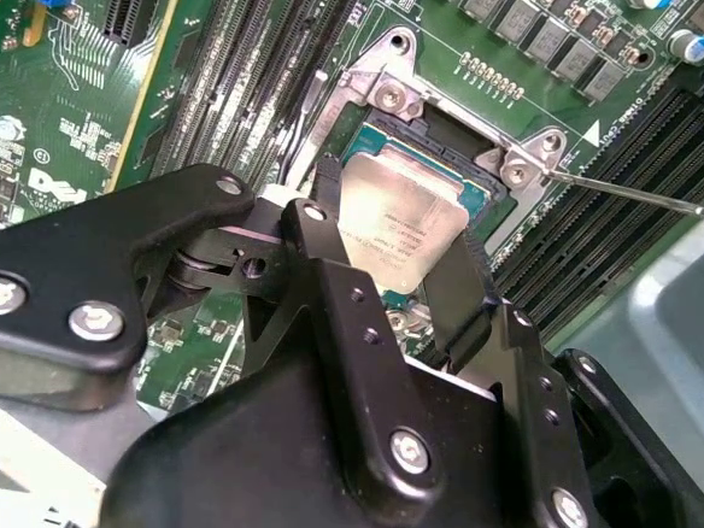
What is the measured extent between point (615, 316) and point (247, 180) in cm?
14.2

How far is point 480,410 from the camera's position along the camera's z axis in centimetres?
8.8

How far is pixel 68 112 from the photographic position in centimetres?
14.7

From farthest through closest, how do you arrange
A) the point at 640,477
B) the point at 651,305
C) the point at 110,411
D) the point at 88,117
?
the point at 651,305 → the point at 88,117 → the point at 640,477 → the point at 110,411

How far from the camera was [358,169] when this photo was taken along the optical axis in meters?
0.139

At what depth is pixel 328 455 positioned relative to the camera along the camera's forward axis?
6.4 cm

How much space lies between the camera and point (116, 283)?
0.068 metres

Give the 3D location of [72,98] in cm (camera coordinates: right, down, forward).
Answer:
(-8.5, -5.1, 14.4)

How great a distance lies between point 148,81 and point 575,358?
0.121 meters

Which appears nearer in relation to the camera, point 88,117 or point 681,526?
point 681,526

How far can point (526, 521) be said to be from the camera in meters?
0.065

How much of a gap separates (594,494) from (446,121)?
0.103 m

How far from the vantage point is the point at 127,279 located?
7.0cm

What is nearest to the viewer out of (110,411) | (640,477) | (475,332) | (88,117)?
(110,411)

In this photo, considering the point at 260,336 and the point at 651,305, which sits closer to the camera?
the point at 260,336

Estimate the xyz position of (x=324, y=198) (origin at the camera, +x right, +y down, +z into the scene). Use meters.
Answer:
(-0.007, -0.017, 0.123)

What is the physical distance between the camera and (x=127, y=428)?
0.062 metres

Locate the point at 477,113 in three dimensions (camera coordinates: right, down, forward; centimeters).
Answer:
(3.8, -4.5, 14.2)

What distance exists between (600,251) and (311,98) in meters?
0.111

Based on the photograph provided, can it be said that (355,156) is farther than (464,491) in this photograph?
Yes

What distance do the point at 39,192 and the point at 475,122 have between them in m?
0.146

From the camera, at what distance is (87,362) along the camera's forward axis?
5.7cm

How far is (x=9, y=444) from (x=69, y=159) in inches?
4.85
